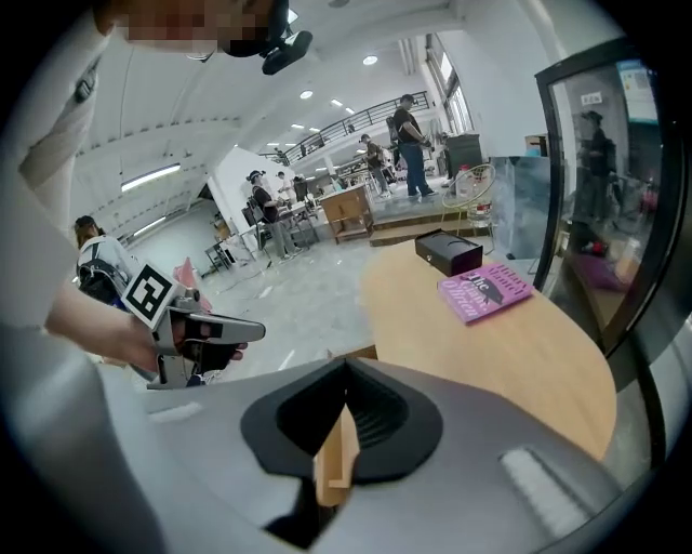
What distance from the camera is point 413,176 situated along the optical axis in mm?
2500

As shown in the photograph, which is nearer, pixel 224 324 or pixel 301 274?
pixel 224 324

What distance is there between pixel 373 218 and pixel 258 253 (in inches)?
125.02

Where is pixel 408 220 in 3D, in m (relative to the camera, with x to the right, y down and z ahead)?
(0.828, -0.739, 2.016)

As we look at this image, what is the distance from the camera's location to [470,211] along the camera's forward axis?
1422 mm

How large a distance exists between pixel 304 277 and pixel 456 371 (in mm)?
1906

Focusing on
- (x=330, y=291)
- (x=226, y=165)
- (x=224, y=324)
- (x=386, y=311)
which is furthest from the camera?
(x=226, y=165)

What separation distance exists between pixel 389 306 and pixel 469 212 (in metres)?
1.714

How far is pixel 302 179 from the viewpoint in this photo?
3441mm

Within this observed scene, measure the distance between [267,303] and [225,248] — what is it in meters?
3.215

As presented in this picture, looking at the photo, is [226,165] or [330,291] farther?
[226,165]

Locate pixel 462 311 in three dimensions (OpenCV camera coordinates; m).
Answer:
(0.285, 0.085, 0.345)

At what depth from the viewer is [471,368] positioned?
10.03 inches

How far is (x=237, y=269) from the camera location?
3.724 metres

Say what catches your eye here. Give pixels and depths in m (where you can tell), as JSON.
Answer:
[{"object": "tabletop", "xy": [496, 347]}, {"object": "black box", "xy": [448, 252], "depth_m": 0.497}]

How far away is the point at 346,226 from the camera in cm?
268.4

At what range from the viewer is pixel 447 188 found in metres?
2.738

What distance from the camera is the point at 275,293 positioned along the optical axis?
1911 mm
